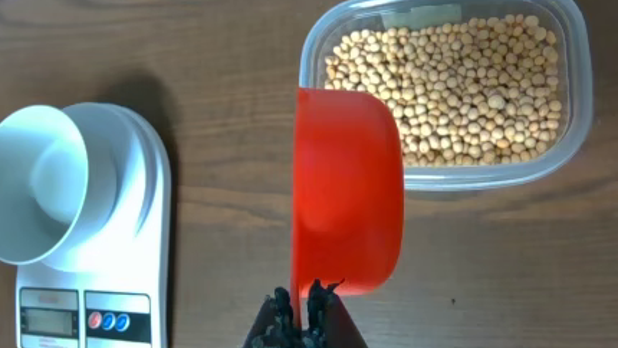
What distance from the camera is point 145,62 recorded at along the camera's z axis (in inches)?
16.68

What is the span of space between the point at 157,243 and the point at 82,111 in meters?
0.13

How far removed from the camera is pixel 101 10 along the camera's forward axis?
1.480 feet

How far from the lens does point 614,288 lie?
28.8 cm

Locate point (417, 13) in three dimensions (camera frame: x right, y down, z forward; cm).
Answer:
(6.7, -10.0, 29.0)

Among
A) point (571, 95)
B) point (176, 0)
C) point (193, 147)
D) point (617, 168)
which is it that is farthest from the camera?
point (176, 0)

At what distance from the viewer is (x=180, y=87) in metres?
0.41

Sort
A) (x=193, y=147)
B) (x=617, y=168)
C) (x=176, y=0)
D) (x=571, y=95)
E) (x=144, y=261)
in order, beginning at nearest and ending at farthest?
1. (x=571, y=95)
2. (x=617, y=168)
3. (x=144, y=261)
4. (x=193, y=147)
5. (x=176, y=0)

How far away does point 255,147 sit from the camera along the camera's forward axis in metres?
0.38

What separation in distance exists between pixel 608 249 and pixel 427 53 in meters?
0.16

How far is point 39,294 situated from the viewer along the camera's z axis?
397 millimetres

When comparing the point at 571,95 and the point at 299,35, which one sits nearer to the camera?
the point at 571,95

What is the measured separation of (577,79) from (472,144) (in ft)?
0.20

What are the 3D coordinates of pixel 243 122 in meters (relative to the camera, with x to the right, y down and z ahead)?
(-0.054, -0.042, 0.383)

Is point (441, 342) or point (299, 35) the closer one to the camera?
point (441, 342)

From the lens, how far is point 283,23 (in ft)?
1.26

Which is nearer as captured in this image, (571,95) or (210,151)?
(571,95)

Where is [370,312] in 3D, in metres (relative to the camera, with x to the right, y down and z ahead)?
(0.042, 0.097, 0.330)

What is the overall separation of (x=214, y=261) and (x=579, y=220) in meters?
0.26

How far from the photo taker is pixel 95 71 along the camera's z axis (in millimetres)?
442

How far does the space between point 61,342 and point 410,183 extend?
0.33m

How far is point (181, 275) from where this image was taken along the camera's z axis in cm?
38.0

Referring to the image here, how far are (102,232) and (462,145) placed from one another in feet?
0.89
